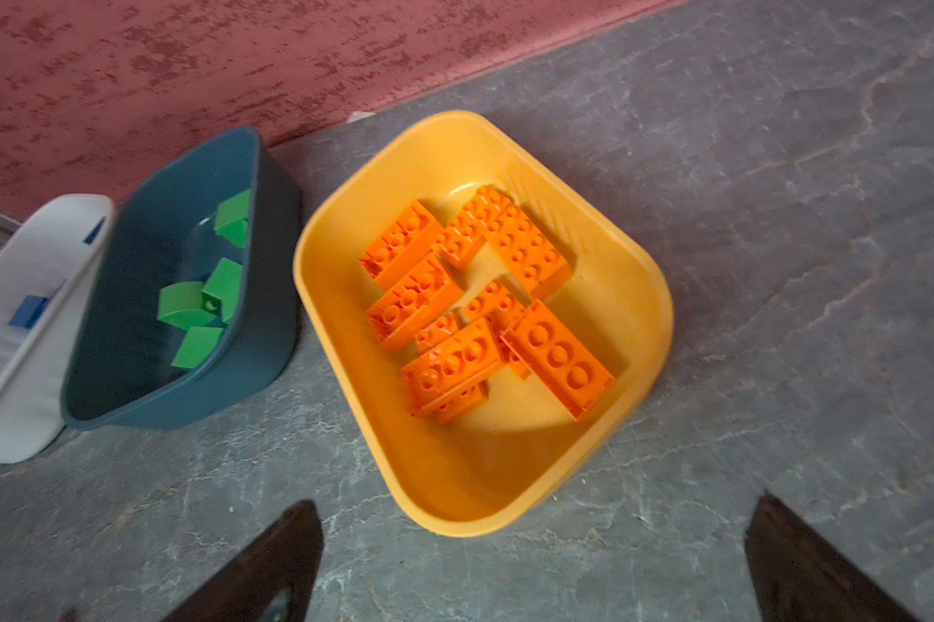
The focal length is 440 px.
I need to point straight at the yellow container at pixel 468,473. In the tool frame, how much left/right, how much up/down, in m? In the gripper's frame, pointing the fingers straight at the yellow container at pixel 468,473 calls for a shift of 0.033 metres left and 0.127 metres down.
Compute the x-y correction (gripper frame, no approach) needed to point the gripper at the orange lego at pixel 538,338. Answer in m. The in-plane displacement from the gripper axis to the orange lego at pixel 538,338 amounts to 0.009 metres right and 0.062 metres down.
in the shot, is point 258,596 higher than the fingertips No.
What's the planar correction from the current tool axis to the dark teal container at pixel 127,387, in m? It's 0.322 metres left and 0.148 metres down in the gripper's frame.
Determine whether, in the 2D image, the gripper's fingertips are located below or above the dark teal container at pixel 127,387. In the 2D image, the gripper's fingertips are below the dark teal container at pixel 127,387.
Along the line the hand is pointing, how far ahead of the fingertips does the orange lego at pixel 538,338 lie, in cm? Approximately 15.7 centimetres.
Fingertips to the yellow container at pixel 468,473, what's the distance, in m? The yellow container at pixel 468,473 is 0.179 metres away.
